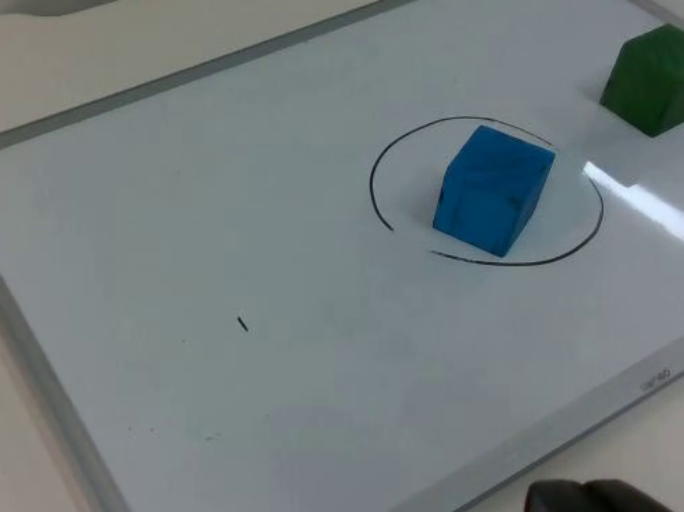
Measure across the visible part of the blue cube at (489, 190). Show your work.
Real size ~ 6.8 cm
Edge pixels: (468, 243), (512, 136)
Apparent size = sqrt((512 - 468)**2 + (243 - 136)**2) = 116 px
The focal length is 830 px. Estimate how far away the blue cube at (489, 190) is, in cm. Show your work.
Depth = focal length * real size / apparent size = 830 * 6.8 / 116 = 48.7 cm
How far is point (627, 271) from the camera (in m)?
0.510
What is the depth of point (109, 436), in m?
0.439
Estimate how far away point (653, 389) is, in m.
0.456
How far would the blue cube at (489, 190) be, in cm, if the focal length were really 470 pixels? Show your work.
Depth = focal length * real size / apparent size = 470 * 6.8 / 116 = 27.6 cm
